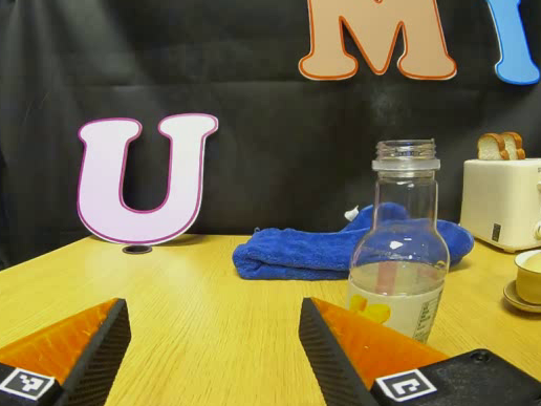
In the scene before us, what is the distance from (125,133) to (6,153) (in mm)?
286

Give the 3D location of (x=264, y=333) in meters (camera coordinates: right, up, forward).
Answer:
(-0.002, -0.144, 0.305)

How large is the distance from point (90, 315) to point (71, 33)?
2.471ft

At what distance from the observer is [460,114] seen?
2.070ft

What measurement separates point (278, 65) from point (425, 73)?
309 millimetres

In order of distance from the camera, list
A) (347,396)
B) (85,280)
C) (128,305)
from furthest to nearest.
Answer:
(85,280), (128,305), (347,396)

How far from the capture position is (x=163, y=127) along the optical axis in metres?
0.641

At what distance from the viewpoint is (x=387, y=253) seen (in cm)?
15.9

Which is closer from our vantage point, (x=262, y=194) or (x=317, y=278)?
(x=317, y=278)

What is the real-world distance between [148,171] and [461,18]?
0.807 meters

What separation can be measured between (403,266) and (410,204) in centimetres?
3.6

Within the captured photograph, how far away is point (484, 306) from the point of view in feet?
1.006

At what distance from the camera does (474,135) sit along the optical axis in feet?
2.115

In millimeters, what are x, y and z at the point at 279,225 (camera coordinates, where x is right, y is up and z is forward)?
(19, -53, 699)

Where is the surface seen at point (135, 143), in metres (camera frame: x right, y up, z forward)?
(-0.278, 0.137, 0.643)

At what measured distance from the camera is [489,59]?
593 mm

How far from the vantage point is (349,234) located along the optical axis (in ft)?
1.810

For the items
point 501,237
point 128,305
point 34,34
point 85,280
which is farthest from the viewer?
point 34,34

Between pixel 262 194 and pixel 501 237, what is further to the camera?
pixel 262 194

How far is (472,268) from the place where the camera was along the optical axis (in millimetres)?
437

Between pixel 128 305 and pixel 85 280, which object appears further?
pixel 85 280

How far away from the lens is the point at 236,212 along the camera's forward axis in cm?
69.1
